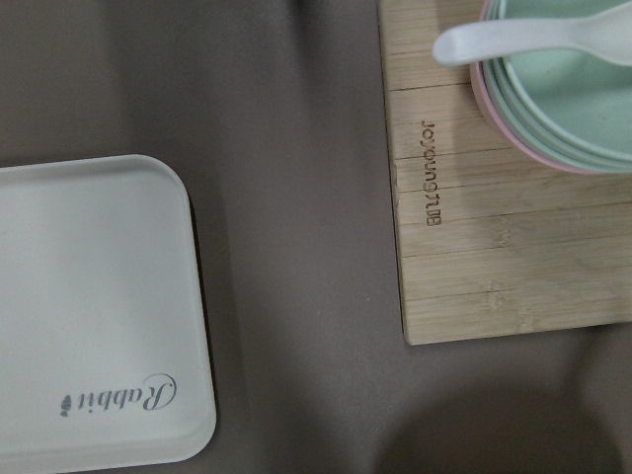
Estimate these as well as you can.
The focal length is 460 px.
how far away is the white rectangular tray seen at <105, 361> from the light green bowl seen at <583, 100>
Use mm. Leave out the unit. 356
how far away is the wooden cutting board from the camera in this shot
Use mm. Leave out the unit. 314
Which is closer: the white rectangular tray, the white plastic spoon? white plastic spoon
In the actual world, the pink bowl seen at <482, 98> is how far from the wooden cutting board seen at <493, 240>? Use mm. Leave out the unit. 106
